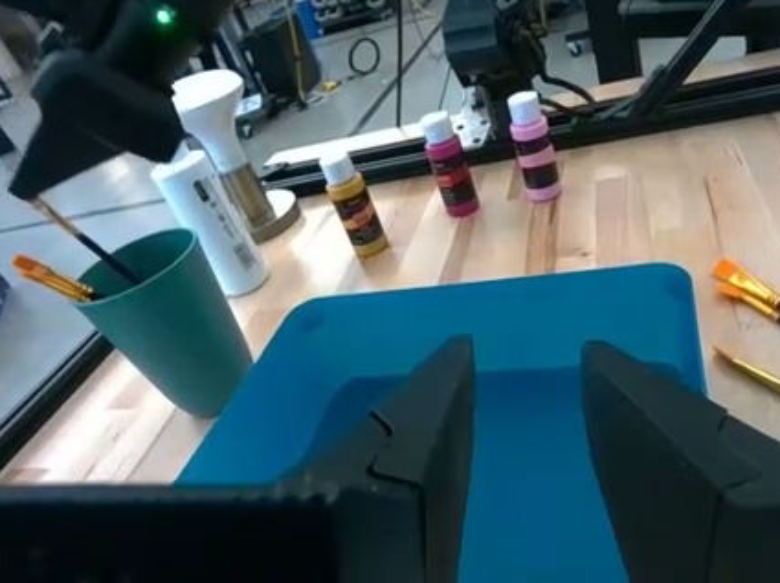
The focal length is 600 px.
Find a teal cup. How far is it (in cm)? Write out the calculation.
Location: (164, 318)
Edges: (132, 361), (214, 279)
Span in the image = sqrt((214 - 132)^2 + (361 - 279)^2) = 116 px
Real span: about 7.7 cm
Depth = focal length * real span / span in the image = 600 * 7.7 / 116 = 39.8 cm
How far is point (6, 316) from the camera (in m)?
2.74
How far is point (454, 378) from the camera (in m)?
0.09
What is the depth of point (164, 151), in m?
0.29
